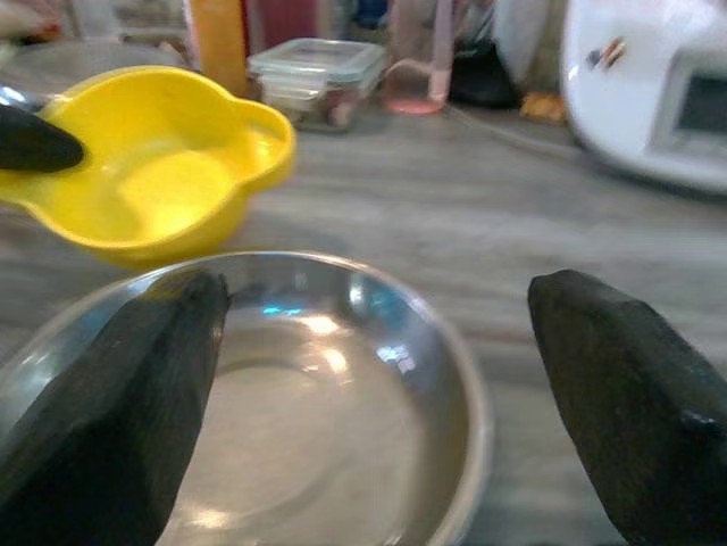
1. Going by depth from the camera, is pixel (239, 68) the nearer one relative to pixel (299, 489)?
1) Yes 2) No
2
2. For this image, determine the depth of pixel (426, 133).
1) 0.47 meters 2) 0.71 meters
1
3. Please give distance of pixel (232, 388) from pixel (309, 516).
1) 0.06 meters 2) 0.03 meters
1
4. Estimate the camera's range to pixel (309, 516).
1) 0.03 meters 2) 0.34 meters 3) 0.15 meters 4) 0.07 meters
3
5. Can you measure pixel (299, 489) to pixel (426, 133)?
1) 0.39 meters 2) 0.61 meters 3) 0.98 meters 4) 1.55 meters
1
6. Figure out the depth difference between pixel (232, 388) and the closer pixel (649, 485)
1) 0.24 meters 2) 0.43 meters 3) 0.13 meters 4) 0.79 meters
3
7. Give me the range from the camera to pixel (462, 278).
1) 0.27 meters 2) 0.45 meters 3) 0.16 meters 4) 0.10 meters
1
